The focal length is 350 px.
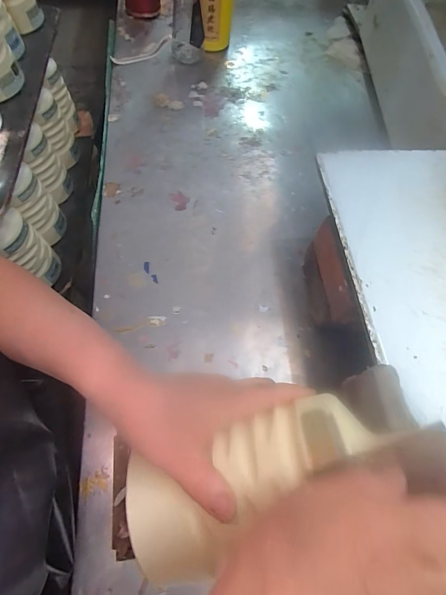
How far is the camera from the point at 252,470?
0.25 meters

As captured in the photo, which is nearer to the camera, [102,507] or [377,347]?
[377,347]

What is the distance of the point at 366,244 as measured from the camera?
1.227ft

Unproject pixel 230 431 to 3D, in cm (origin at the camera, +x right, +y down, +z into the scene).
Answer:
(0.4, 9.8, 26.8)

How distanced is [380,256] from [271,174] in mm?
274

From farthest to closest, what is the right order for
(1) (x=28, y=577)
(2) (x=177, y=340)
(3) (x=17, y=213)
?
(3) (x=17, y=213)
(2) (x=177, y=340)
(1) (x=28, y=577)

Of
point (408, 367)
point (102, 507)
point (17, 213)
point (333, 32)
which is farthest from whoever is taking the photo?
point (333, 32)

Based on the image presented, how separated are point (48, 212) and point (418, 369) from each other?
2.315ft

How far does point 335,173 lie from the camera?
1.343 ft

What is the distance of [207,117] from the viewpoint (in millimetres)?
615

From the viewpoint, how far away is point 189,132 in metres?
0.59

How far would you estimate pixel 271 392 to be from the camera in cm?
28.4

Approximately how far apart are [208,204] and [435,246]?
0.31 meters

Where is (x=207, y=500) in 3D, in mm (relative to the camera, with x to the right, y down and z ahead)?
(-12, 133, 242)

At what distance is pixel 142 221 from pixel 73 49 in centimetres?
120.0

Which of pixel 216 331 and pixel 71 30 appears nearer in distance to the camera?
pixel 216 331

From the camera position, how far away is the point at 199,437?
0.26 metres

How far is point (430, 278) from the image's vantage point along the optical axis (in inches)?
14.23

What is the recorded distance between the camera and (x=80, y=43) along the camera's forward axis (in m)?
1.21

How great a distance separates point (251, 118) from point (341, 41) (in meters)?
0.34

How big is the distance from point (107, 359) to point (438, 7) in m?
0.95

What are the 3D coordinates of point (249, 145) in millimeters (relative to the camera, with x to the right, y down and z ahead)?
(44, -273, 596)

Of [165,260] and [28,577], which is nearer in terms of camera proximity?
[28,577]
